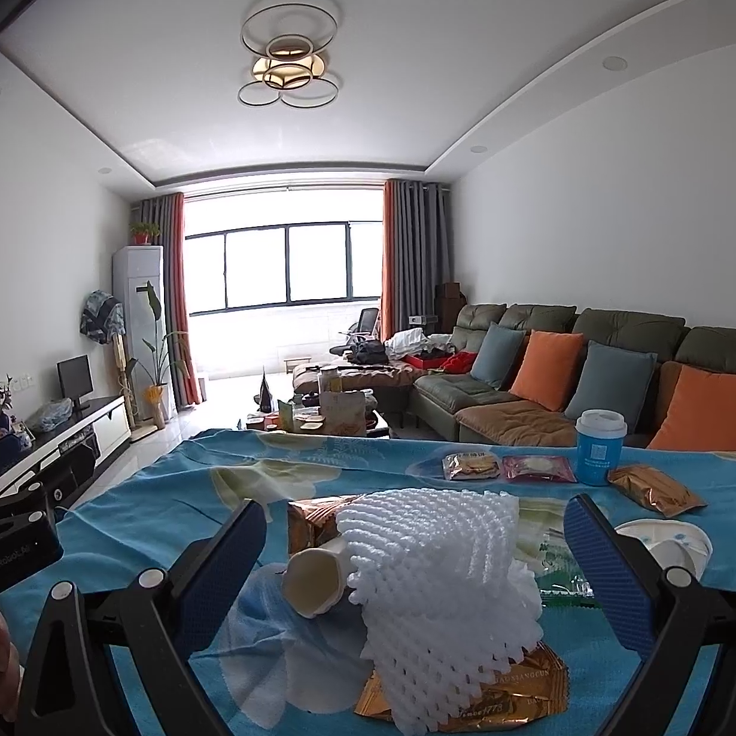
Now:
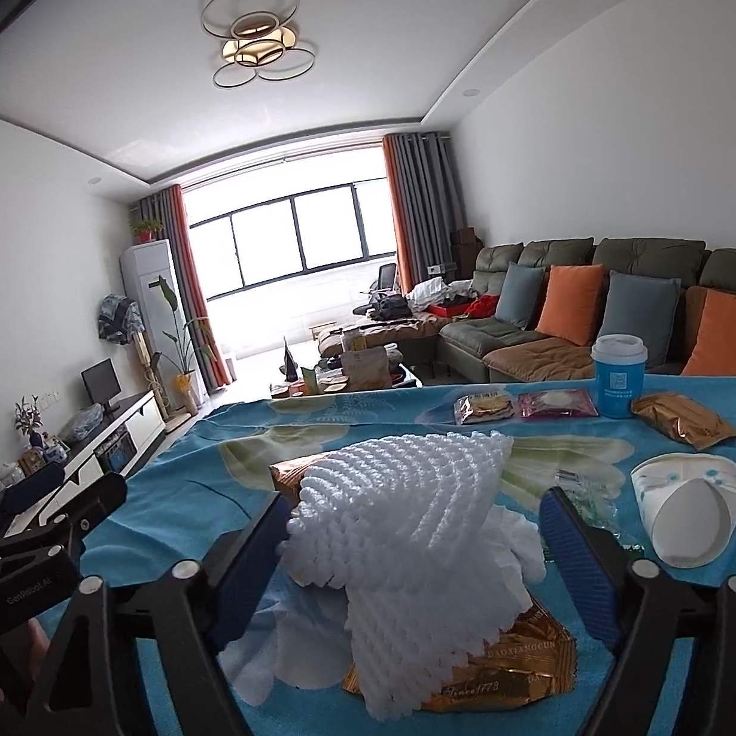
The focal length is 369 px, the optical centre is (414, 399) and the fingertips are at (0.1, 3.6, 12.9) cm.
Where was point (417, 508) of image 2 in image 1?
[464, 553]
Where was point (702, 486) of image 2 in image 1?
[673, 547]
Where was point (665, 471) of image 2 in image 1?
[639, 533]
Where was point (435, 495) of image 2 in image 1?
[474, 543]
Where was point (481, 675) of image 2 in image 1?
[487, 698]
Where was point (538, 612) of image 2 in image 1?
[537, 645]
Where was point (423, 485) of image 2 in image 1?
[463, 534]
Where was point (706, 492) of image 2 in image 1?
[676, 552]
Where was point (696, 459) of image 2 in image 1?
[666, 525]
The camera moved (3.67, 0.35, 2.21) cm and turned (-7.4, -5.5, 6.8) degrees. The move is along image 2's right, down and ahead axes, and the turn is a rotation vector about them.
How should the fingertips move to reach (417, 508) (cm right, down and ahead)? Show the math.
In image 1: (464, 553)
Lens distortion: small
Corrected for the turn = (464, 553) rotated by (7.4, 5.5, -6.8) degrees = (512, 493)
Shift in x = 512 - 417 = 95 px
Pixels from centre = 512 - 414 = 98 px
Depth = (focal length × move right - pixels from centre × move ahead) / shift = (369 × 3.67 - 98 × 2.21) / 95 = (1354.23 - 216.58) / 95 = 1137.65 / 95 = 12.0 cm
Right of the camera = (x - centre x) × depth / focal length = (417 - 414) × 12.0 / 369 = 0.1 cm
Down from the camera = (y - centre y) × depth / focal length = (508 - 399) × 12.0 / 369 = 3.5 cm
Offset = (right, down, depth) - fingertips = (0.1, 3.5, 12.0) - (0.1, 3.6, 12.9) = (0.0, -0.1, -0.9) cm
If I closed now, would that point be between the fingertips? yes
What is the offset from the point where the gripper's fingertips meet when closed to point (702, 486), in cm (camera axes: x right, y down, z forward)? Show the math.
In image 1: (673, 547)
Lens distortion: too large to triangulate
Depth ≈ 14.8 cm
Right of the camera ≈ 15.4 cm
Down from the camera ≈ 4.6 cm
Offset = (right, down, depth) - fingertips = (15.4, 4.6, 14.8) - (0.1, 3.6, 12.9) = (15.3, 1.0, 1.9) cm
If I closed now, would that point be between the fingertips? no
